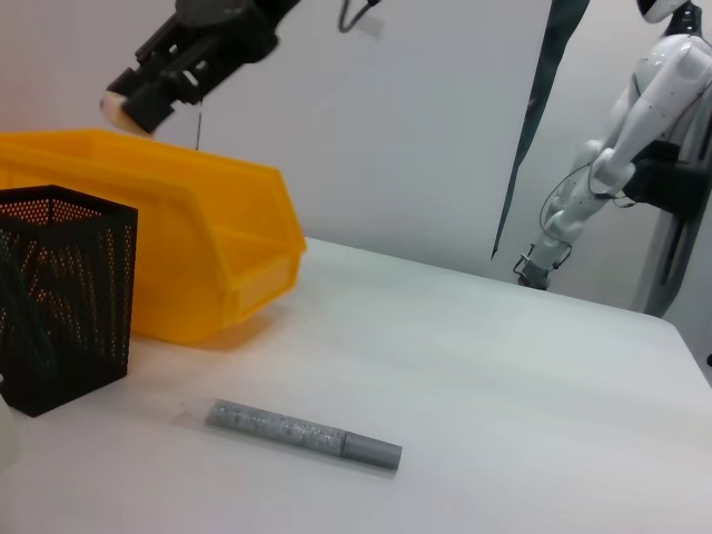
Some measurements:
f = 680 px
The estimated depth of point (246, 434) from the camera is 0.4 metres.
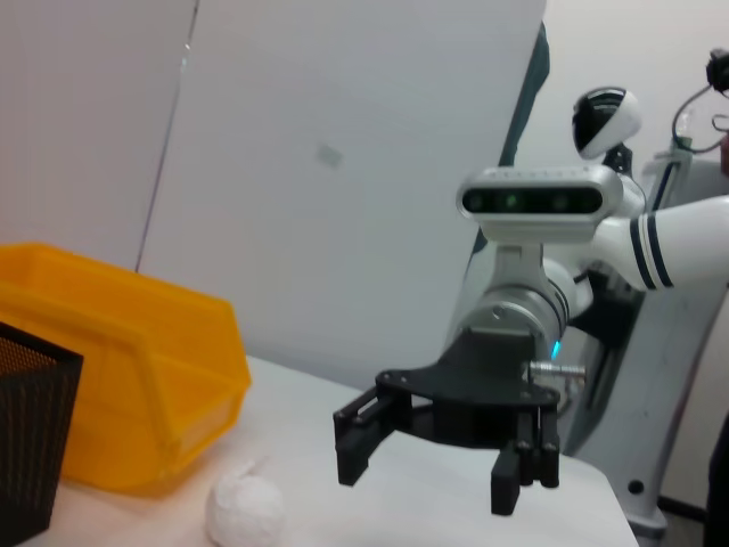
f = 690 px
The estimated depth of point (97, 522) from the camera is 0.4 metres.
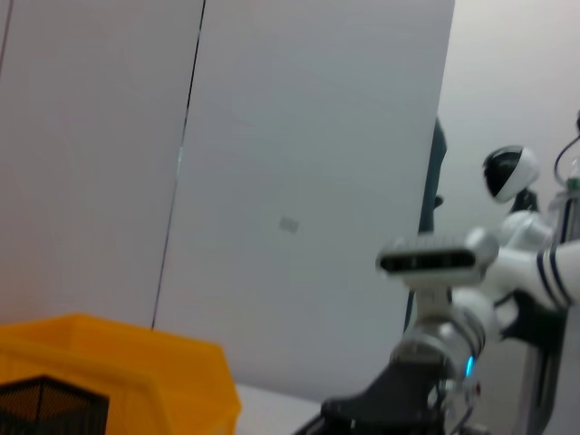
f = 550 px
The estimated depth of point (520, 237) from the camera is 1.8 metres.
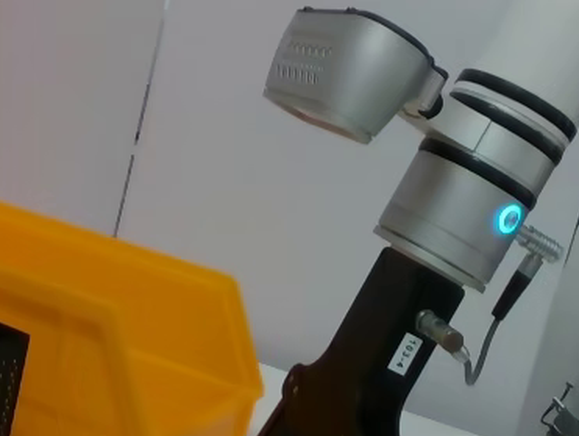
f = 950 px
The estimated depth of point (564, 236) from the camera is 0.8 metres.
